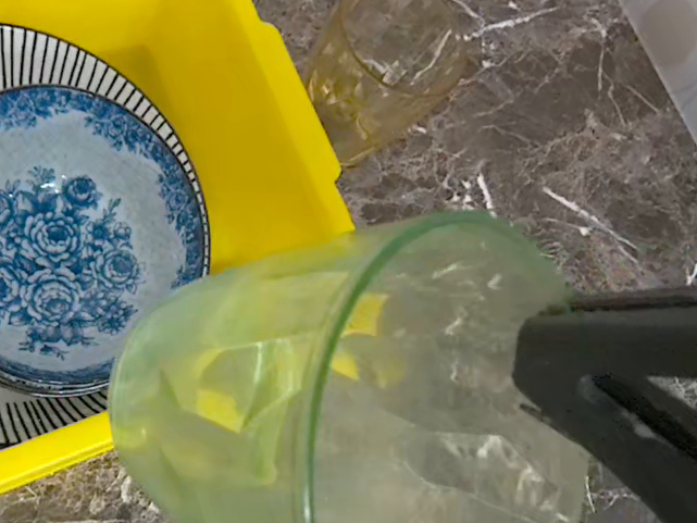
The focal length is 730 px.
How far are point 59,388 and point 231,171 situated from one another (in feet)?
0.634

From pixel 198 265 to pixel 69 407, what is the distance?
3.56 inches

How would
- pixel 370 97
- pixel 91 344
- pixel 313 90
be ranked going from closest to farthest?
pixel 91 344 → pixel 370 97 → pixel 313 90

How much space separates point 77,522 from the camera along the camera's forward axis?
340mm

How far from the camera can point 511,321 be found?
17.1 cm

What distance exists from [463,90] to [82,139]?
35.2cm

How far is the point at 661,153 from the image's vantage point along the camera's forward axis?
0.666 metres

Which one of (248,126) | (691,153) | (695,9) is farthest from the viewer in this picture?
(695,9)

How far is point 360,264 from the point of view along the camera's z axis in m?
0.136

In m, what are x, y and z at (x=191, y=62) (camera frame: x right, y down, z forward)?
(-0.093, -0.107, 0.423)

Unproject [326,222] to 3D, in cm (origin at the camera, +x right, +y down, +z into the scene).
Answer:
(-1.3, -1.7, 36.1)

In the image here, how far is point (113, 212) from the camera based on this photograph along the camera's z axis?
0.319 m

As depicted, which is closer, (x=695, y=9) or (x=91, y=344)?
(x=91, y=344)

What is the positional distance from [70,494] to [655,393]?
0.280 meters

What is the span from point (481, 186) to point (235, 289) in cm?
42.2

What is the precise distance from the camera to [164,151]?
30.2cm

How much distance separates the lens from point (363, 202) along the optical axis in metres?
0.506

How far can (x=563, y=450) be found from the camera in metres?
0.175

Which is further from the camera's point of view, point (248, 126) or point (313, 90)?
point (313, 90)

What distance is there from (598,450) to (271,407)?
0.073 metres

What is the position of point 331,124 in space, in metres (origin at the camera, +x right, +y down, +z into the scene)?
(-0.015, -0.078, 0.466)

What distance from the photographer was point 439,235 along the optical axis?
0.151 meters
